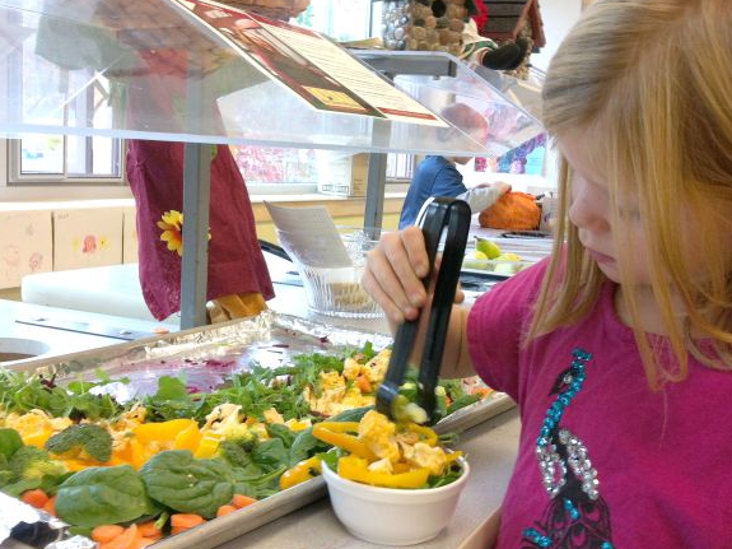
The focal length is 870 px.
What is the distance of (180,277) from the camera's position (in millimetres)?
1665

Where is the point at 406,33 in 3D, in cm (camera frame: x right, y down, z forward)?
(8, -49, 178)

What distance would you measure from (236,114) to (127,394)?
0.37m

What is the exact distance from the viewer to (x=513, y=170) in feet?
19.1

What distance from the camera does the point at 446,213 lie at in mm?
849

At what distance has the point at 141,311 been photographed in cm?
178

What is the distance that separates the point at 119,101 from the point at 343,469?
452mm

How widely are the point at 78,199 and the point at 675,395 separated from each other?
9.03ft

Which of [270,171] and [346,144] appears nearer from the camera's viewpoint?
[346,144]

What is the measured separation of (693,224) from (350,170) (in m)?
3.79

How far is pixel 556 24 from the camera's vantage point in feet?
17.3

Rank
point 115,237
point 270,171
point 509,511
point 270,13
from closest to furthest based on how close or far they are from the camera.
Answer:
point 509,511, point 270,13, point 115,237, point 270,171

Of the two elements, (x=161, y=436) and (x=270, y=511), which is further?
(x=161, y=436)

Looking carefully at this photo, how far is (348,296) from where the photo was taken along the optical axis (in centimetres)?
168

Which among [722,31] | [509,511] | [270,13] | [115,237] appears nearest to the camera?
[722,31]

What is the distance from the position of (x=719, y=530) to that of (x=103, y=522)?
1.60ft

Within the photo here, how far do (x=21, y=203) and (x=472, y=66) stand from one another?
5.88 feet

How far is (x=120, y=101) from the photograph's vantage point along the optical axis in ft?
3.01

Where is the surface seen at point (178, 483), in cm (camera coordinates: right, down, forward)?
(-16, 17, 73)

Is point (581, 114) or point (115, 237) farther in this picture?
point (115, 237)

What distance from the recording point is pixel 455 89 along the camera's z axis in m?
1.87

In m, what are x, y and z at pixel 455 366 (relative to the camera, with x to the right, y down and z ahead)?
(0.10, 0.11, 1.03)

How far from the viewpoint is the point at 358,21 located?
15.6 ft
